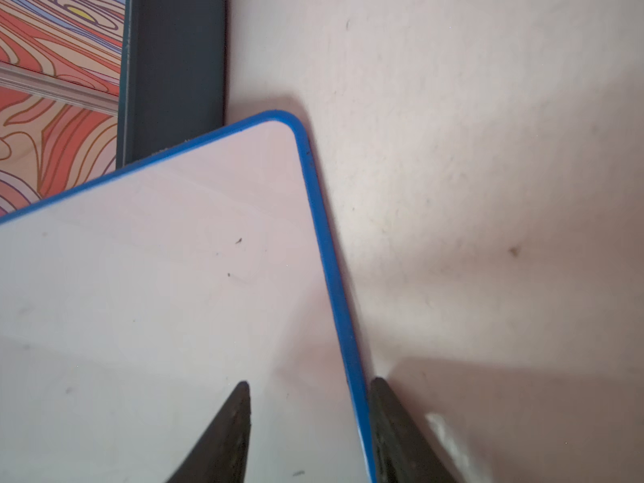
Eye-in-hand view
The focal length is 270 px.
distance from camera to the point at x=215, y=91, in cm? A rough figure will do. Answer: ~22cm
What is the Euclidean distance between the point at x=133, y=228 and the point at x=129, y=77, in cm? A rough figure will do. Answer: ~10cm
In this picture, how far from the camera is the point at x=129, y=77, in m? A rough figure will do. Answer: ~0.17m
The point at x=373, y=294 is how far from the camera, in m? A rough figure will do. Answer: ~0.11m
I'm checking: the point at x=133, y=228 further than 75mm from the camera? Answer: yep
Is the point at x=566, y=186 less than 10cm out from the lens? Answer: yep
